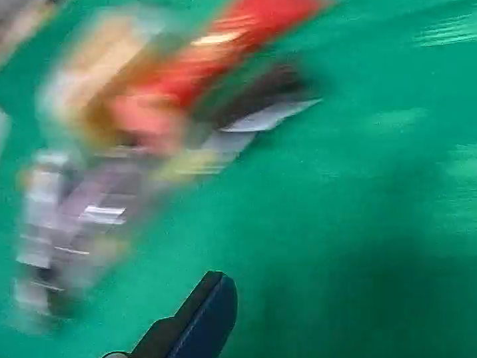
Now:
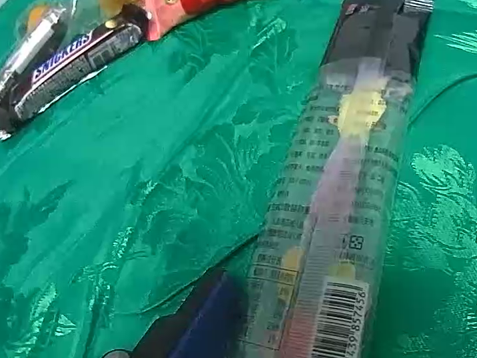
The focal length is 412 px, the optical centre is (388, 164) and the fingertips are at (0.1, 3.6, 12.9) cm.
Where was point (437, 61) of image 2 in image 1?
[421, 66]
